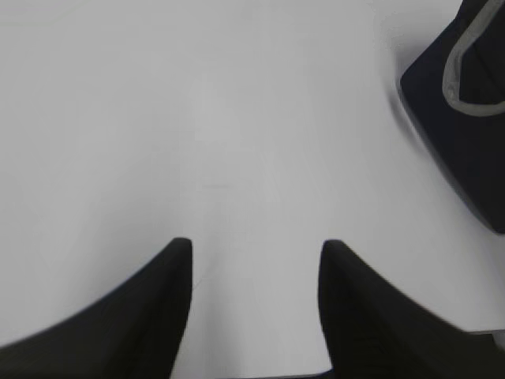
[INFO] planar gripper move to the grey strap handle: 0.177 m to the right, then 0.028 m up.
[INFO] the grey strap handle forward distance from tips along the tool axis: 0.267 m.
